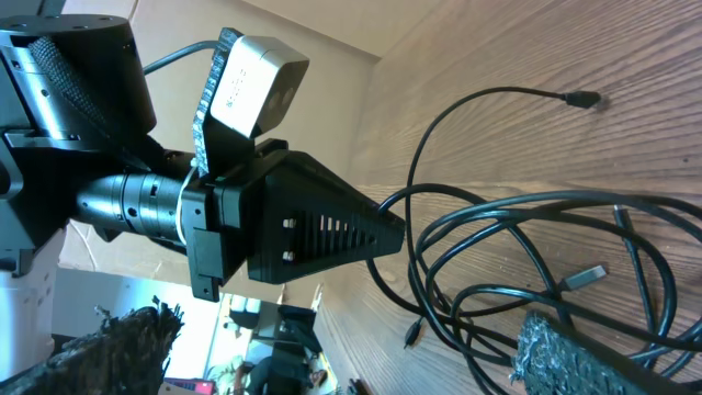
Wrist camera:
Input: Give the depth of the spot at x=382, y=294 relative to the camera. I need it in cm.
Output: I'd say 65.2 centimeters.
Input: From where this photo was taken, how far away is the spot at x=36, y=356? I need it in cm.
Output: Close to 28.3 centimeters.
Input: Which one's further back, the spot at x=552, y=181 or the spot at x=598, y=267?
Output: The spot at x=552, y=181 sits farther back.
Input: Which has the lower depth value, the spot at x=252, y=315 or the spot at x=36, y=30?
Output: The spot at x=36, y=30 is in front.
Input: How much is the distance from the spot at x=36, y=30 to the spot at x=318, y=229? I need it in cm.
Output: Roughly 15.9 centimeters.
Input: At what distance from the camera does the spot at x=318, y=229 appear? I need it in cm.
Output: 19.8 centimeters.
